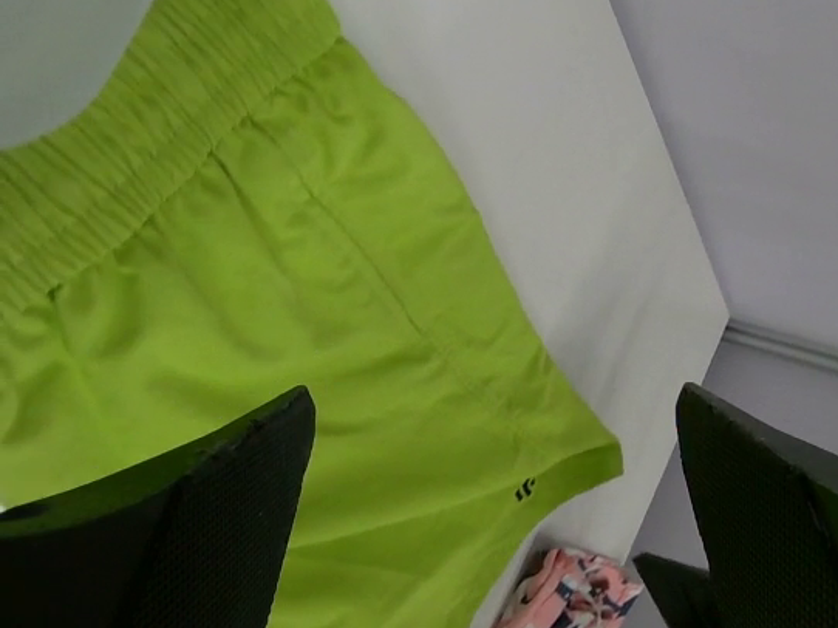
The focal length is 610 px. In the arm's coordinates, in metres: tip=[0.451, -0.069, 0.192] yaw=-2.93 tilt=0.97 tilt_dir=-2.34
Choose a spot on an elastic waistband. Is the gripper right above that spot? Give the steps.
Elastic waistband: pixel (238, 19)
Going straight down, the gripper lands at: (195, 265)
Error right in the picture ≈ 0.035 m
Error up in the picture ≈ 0.090 m
Picture right, in the arm's axes = (cos(yaw), sin(yaw)) = (cos(-2.93), sin(-2.93)) = (-0.978, -0.210)
Picture up, in the arm's axes = (-sin(yaw), cos(yaw)) = (0.210, -0.978)
Move = error right * picture right + error up * picture up = 0.035 * (-0.978, -0.210) + 0.090 * (0.210, -0.978) = (-0.015, -0.095) m
New position = tip + move = (0.451, -0.069) + (-0.015, -0.095) = (0.436, -0.164) m
Length of the move = sqrt((-0.015)^2 + (-0.095)^2) = 0.096 m
Lined up (within 0.02 m)? 0.096 >= 0.02, so no
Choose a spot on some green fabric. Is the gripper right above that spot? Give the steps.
Green fabric: pixel (249, 228)
Going straight down, the gripper lands at: (195, 265)
Error right in the picture ≈ 0.023 m
Error up in the picture ≈ 0.011 m
Picture right, in the arm's axes = (cos(yaw), sin(yaw)) = (cos(-2.93), sin(-2.93)) = (-0.978, -0.210)
Picture up, in the arm's axes = (-sin(yaw), cos(yaw)) = (0.210, -0.978)
Move = error right * picture right + error up * picture up = 0.023 * (-0.978, -0.210) + 0.011 * (0.210, -0.978) = (-0.020, -0.016) m
New position = tip + move = (0.451, -0.069) + (-0.020, -0.016) = (0.431, -0.085) m
Length of the move = sqrt((-0.020)^2 + (-0.016)^2) = 0.026 m
Lined up (within 0.02 m)? 0.026 >= 0.02, so no
